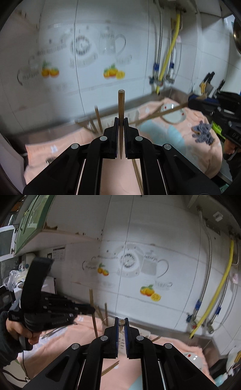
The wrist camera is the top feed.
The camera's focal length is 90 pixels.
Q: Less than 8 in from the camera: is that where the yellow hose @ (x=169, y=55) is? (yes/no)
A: No
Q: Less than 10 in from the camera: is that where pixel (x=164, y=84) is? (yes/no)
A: No
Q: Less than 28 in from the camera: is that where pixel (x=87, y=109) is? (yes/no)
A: Yes
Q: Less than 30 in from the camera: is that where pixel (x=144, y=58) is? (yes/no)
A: Yes
